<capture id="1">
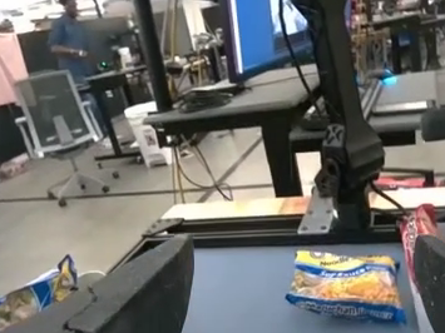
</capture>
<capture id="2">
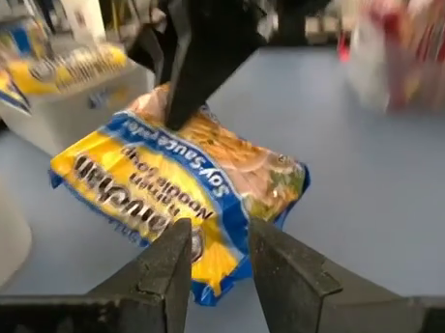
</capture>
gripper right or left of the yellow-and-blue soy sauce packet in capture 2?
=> Right.
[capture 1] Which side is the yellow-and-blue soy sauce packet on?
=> Right.
